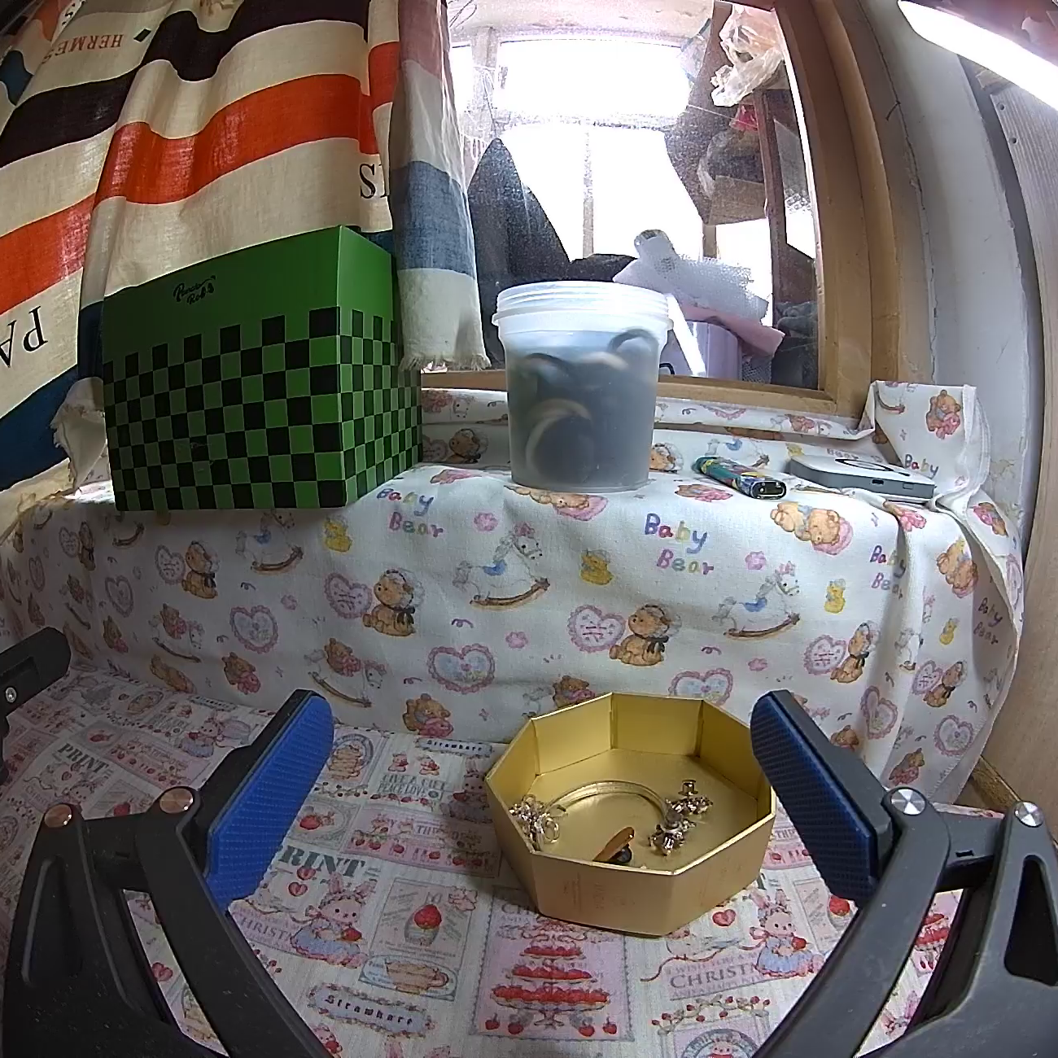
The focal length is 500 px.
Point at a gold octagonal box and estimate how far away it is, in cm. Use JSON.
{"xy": [649, 740], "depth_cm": 25.6}
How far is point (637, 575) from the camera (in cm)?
23.7
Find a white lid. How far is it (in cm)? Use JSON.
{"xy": [568, 295], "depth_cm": 21.4}
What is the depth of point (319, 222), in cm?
27.4
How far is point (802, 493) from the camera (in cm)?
24.2
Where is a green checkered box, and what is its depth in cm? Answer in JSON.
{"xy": [251, 376], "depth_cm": 19.7}
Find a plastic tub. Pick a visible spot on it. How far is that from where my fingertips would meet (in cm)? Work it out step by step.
Where the fingertips would meet: at (548, 686), depth ≈ 12.9 cm
Plastic tub: at (582, 347), depth ≈ 22.4 cm
Forward = object depth - fingertip depth = 22.4 - 12.9 = 9.5 cm
Right of the fingertips ≈ 1.7 cm
Down from the fingertips ≈ -13.3 cm
Straight-line distance = sqrt(forward^2 + right^2 + down^2) = sqrt(9.5^2 + 1.7^2 + (-13.3)^2) = 16.4 cm
